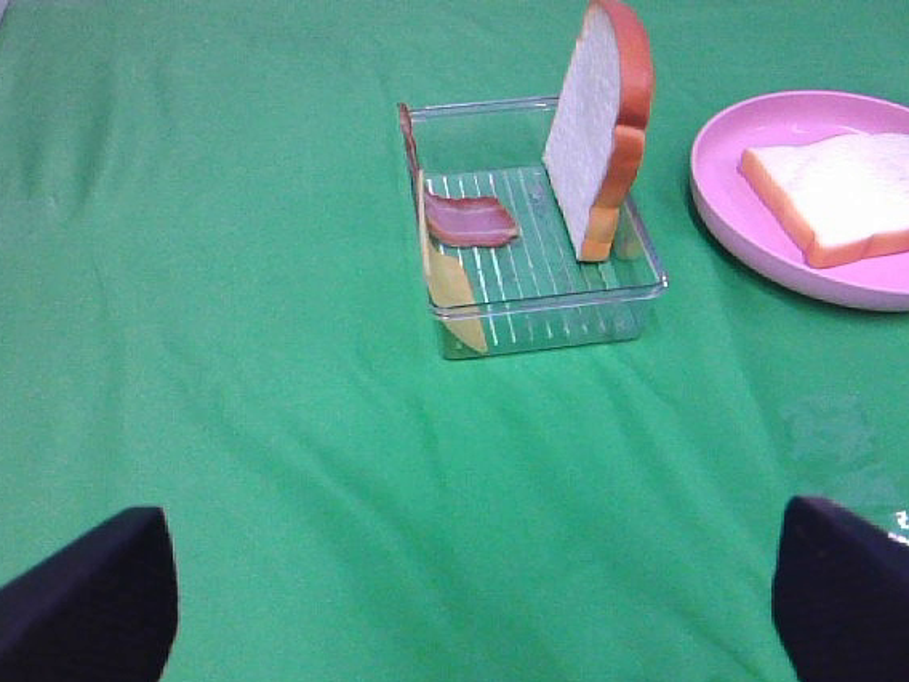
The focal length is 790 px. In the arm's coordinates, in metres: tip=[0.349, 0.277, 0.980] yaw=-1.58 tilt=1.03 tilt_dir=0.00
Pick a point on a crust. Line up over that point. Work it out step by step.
Crust: at (631, 39)
Going straight down, the gripper lands: below the picture
Error right in the picture ≈ 0.088 m
Error up in the picture ≈ 0.353 m
Picture right, in the arm's axes = (cos(yaw), sin(yaw)) = (cos(-1.58), sin(-1.58)) = (-0.009, -1.000)
Picture up, in the arm's axes = (-sin(yaw), cos(yaw)) = (1.000, -0.009)
Move = error right × picture right + error up × picture up = 0.088 × (-0.009, -1.000) + 0.353 × (1.000, -0.009) = (0.352, -0.091) m
Target = tip + move = (0.349, 0.277) + (0.352, -0.091) = (0.701, 0.186) m
Distance to move = √(0.352² + (-0.091)²) = 0.364 m
Lined up already (within 0.02 m)? 0.364 ≥ 0.02, so no
